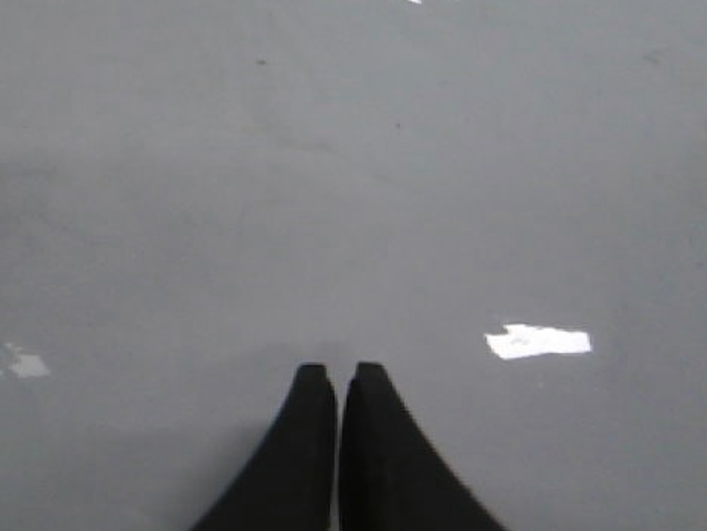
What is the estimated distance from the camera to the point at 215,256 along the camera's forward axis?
0.488 ft

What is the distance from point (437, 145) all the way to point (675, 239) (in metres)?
0.049

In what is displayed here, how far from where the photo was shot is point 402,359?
148mm

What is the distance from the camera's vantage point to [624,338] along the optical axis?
0.149m

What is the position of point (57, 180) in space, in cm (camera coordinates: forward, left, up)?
(14.9, 5.9, 1.7)

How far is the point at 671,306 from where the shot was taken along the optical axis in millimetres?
147

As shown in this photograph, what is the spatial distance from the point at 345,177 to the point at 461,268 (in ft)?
0.095

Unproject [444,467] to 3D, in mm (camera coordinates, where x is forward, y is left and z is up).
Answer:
(88, -10, -23)

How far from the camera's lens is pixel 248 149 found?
149 millimetres

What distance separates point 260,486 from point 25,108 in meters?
0.104

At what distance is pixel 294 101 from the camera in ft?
0.487

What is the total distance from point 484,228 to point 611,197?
0.025 metres

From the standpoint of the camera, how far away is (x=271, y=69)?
0.149 metres

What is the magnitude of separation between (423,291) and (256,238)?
3.5cm

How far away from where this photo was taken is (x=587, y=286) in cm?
14.7

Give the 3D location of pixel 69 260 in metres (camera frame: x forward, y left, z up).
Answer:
(0.149, 0.056, 0.001)

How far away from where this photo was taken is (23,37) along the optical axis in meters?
0.149

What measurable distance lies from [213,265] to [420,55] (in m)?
0.059
